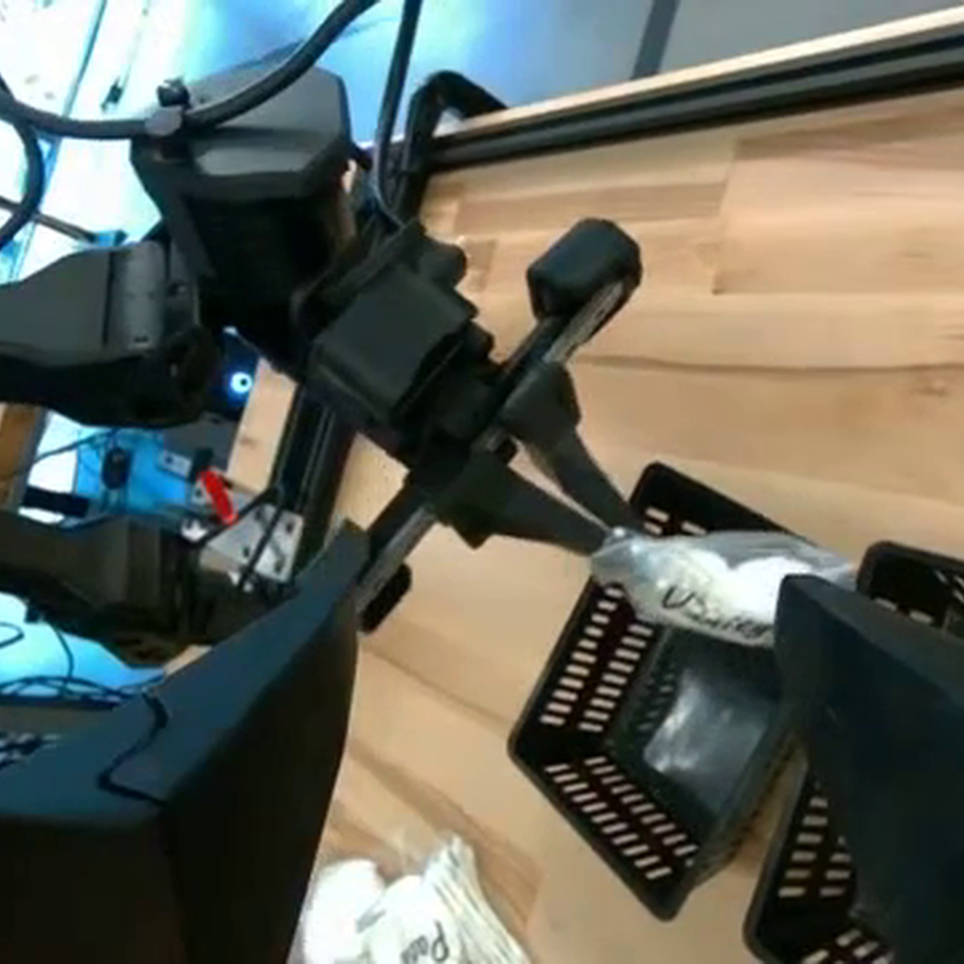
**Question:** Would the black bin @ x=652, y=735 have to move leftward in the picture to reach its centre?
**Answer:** Yes

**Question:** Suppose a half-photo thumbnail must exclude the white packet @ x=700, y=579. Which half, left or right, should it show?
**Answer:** Left

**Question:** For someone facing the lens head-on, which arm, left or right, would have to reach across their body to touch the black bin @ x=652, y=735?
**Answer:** Right

